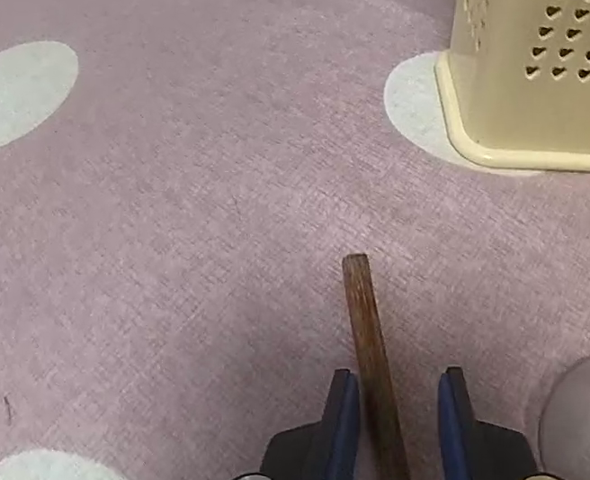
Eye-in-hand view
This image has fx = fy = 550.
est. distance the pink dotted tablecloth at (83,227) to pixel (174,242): 32 millimetres
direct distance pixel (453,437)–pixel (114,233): 115 millimetres
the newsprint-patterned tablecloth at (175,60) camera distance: Not visible
